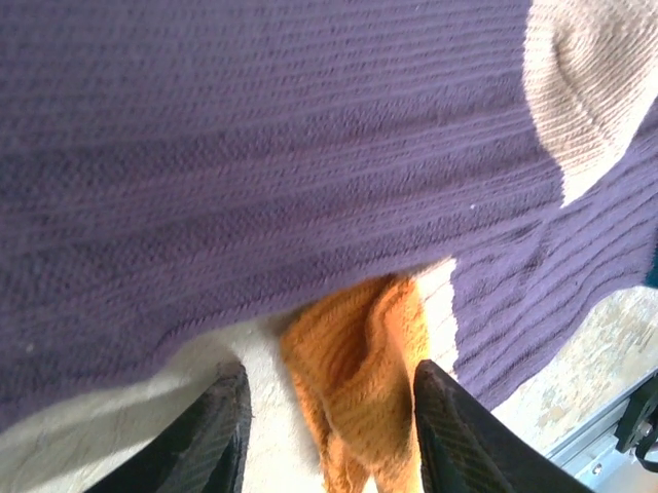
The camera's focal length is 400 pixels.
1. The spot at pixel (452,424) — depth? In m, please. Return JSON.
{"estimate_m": 0.069}
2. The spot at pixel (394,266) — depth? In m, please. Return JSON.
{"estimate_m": 0.084}
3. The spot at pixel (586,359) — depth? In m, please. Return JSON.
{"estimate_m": 0.222}
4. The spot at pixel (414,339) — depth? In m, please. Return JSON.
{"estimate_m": 0.104}
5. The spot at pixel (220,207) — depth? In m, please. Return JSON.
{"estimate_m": 0.062}
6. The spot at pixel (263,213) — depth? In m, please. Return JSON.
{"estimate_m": 0.066}
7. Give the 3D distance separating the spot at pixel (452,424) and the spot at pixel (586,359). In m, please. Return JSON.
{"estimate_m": 0.200}
